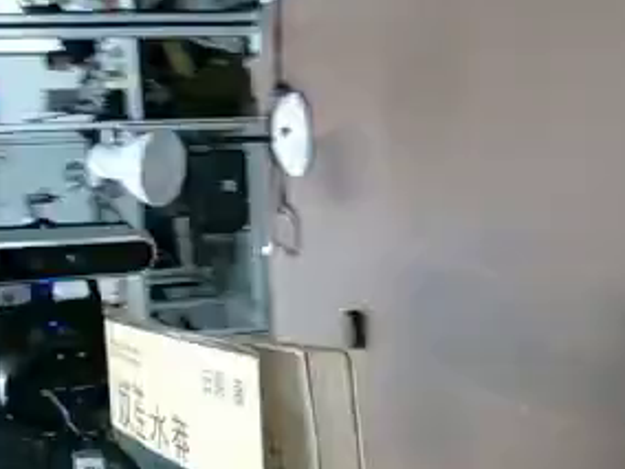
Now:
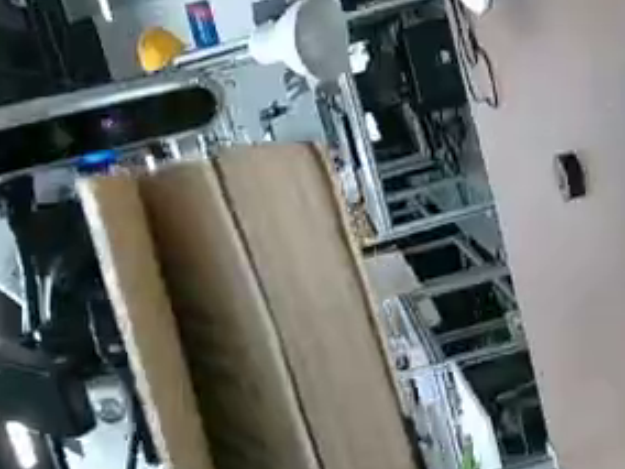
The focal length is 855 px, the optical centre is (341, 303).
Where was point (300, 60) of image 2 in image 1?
[139, 184]
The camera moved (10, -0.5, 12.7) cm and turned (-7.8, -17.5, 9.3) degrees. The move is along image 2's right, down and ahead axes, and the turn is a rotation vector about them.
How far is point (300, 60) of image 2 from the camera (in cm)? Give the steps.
Match in image 1: (139, 184)
Lens distortion: small
With the camera's turn undone = (139, 184) rotated by (7.8, 17.5, -9.3) degrees = (375, 80)
Shift in x = 375 - 300 = 75 px
Pixels from centre = 375 - 341 = 34 px
Depth = (focal length · move right - pixels from centre · move ahead) / shift = (855 · 10 - 34 · 12.7) / 75 = (8550 - 431.8) / 75 = 8118.2 / 75 = 108.2 cm
